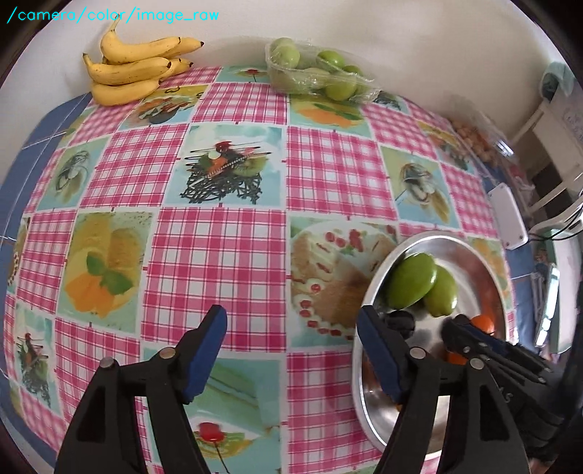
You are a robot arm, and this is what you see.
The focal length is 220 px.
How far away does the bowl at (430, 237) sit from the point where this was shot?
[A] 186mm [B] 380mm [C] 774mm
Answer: A
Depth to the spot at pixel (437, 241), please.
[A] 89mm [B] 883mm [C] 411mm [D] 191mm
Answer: D
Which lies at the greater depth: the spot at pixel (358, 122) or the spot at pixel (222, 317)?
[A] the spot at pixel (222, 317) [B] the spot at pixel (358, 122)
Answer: B
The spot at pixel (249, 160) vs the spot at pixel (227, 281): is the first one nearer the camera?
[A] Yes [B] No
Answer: B
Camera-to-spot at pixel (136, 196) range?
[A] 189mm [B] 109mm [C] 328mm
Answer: A
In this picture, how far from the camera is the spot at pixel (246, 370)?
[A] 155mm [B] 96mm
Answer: A
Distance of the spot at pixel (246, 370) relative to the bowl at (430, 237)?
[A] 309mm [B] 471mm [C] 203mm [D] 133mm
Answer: C
